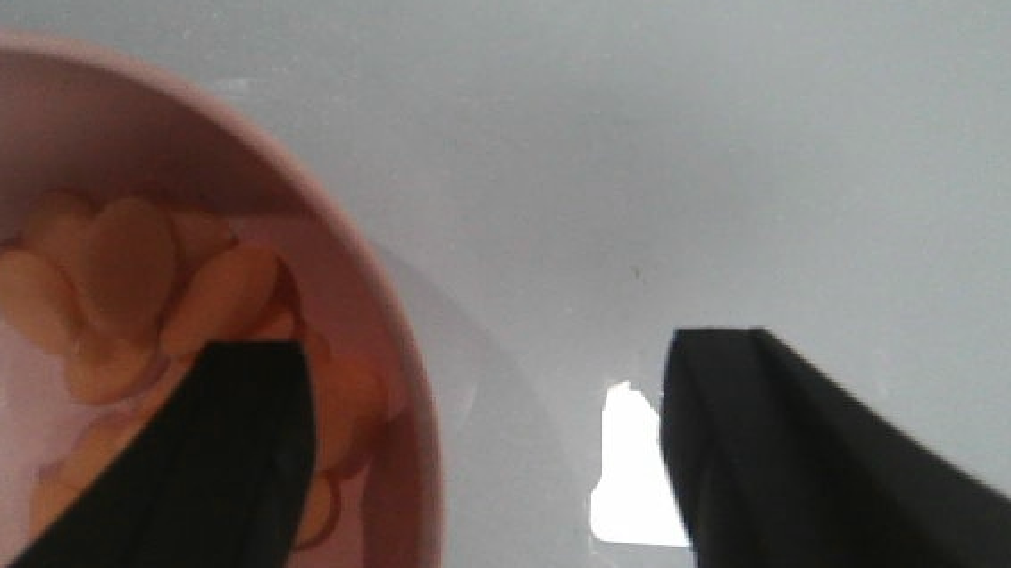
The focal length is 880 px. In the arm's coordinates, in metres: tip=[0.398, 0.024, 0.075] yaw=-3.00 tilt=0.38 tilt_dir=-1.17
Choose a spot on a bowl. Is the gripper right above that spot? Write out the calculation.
Bowl: at (13, 115)
Where the gripper would land: (518, 319)
Gap right in the image ≈ -0.080 m
Gap up in the image ≈ 0.042 m
Image right, in the arm's axes = (cos(yaw), sin(yaw)) = (cos(-3.00), sin(-3.00)) = (-0.990, -0.141)
Image up, in the arm's axes = (-sin(yaw), cos(yaw)) = (0.141, -0.990)
Move = gap right * image right + gap up * image up = -0.080 * (-0.990, -0.141) + 0.042 * (0.141, -0.990) = (0.085, -0.030) m
Goal = tip + move = (0.398, 0.024) + (0.085, -0.030) = (0.483, -0.006) m
Length of the move = sqrt(0.085^2 + (-0.030)^2) = 0.090 m
Lined up (within 0.02 m)? 0.090 >= 0.02, so no
